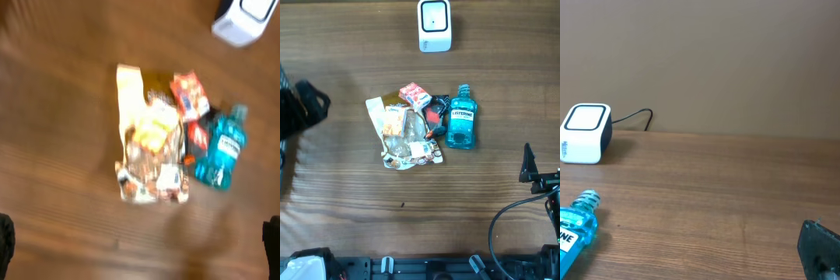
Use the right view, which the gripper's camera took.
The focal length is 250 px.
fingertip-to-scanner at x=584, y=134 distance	16.9 inches
